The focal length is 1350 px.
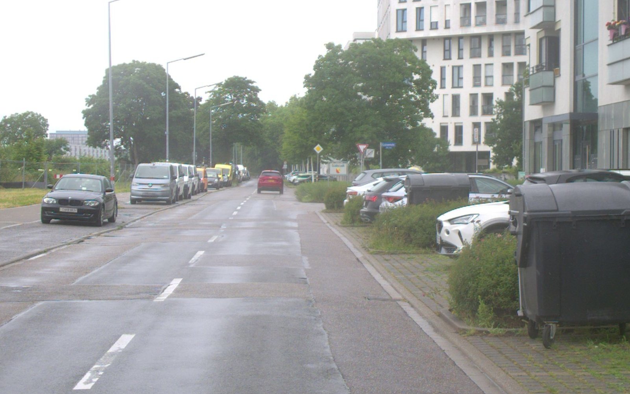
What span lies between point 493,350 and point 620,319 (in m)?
1.36

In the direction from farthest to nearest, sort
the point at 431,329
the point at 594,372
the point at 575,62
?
1. the point at 575,62
2. the point at 431,329
3. the point at 594,372

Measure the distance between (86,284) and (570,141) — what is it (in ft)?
102

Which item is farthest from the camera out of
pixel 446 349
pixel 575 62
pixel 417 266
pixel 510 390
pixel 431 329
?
pixel 575 62

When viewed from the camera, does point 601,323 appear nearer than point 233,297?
Yes

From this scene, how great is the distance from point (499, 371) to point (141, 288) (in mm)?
8302

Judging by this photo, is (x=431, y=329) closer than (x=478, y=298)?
No

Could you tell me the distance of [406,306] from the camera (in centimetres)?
1767

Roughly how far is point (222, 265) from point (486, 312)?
9725 mm

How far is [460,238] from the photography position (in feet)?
69.0

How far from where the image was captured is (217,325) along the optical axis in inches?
556

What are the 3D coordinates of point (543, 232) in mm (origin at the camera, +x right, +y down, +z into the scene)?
(2007, 305, 11880)

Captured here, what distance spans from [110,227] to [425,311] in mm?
22405

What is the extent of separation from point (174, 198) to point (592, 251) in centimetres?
5089

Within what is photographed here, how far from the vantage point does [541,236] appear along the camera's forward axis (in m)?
12.0

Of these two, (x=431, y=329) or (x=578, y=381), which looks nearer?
(x=578, y=381)

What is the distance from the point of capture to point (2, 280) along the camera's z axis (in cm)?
1992

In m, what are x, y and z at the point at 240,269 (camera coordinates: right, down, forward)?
(-1.21, 1.17, 21.91)

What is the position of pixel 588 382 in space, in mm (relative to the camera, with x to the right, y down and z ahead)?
(2168, 1460, 10760)

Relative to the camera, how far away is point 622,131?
39626mm

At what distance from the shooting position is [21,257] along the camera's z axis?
24565 mm

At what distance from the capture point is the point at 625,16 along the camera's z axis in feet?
129

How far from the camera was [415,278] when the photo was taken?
21.5 metres
